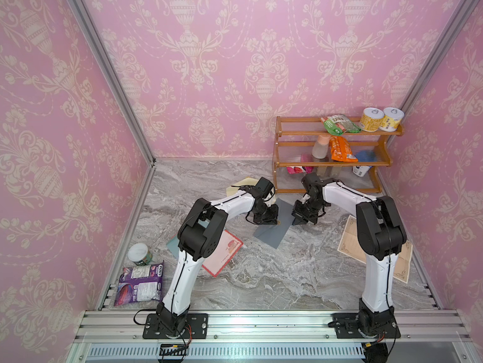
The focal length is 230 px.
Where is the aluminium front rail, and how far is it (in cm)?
(451, 342), 72.7 cm
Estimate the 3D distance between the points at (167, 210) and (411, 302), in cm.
98.9
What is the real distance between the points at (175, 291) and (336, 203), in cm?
51.8
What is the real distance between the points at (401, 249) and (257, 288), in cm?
48.0
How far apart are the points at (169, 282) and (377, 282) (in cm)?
67.3
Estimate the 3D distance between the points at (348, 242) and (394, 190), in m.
0.394
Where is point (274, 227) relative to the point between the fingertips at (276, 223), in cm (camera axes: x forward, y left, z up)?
-1.0, 1.3, -1.4
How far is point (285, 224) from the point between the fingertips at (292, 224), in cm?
3.2
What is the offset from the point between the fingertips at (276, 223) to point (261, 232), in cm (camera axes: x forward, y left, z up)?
-2.3, 6.7, -3.2
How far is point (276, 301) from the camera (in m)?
0.803
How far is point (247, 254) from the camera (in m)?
0.906
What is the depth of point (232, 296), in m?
0.815
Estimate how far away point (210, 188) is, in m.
1.111
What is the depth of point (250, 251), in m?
0.916
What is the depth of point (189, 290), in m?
0.645
